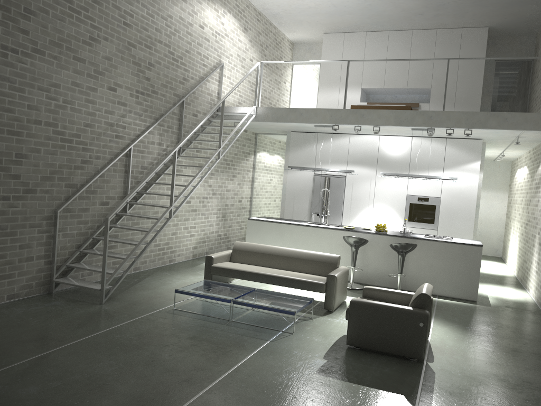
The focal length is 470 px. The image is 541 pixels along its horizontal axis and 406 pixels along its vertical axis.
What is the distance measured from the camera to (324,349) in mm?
5060

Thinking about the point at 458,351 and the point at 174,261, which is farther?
the point at 174,261

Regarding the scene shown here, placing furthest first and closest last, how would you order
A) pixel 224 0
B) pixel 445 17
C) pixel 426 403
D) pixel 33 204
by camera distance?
pixel 445 17 → pixel 224 0 → pixel 33 204 → pixel 426 403

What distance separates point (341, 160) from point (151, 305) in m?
6.06

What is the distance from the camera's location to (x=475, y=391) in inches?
168

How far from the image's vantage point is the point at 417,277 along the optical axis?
835cm

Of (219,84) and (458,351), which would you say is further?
(219,84)

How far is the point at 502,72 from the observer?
1220cm

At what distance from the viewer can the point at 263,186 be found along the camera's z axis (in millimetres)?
12179

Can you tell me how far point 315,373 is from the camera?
4.38 metres

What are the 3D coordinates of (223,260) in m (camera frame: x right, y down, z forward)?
(-0.76, 0.92, 7.53)

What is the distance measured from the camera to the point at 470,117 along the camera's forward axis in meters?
8.37

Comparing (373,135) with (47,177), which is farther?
(373,135)

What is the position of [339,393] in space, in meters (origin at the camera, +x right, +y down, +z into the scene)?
(0.59, 1.63, 4.01)

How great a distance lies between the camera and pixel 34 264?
610cm

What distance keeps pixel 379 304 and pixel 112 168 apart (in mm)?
4585

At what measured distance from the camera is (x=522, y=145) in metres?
10.3

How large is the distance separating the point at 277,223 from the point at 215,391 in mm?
5620

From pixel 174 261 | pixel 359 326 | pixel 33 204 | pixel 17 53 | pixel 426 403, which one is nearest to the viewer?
pixel 426 403

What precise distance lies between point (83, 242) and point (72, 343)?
2522 millimetres

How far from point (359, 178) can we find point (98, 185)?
5824 millimetres

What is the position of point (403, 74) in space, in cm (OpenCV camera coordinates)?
(350, -337, 1228)

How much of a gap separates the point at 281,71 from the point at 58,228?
8.91 metres
